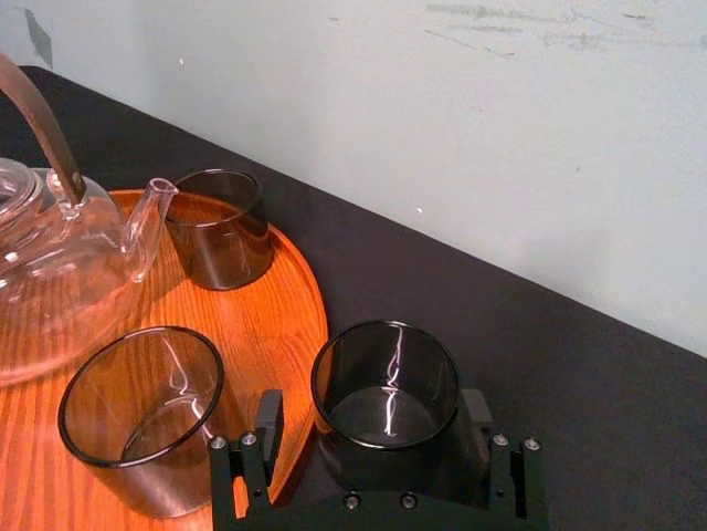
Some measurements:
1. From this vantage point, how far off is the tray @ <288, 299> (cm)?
30.4 cm
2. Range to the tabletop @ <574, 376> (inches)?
10.2 in
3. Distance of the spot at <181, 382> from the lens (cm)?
23.2 cm
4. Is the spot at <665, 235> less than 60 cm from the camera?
yes
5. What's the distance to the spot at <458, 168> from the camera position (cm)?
31.5 cm
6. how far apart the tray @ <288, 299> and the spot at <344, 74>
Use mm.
177 mm
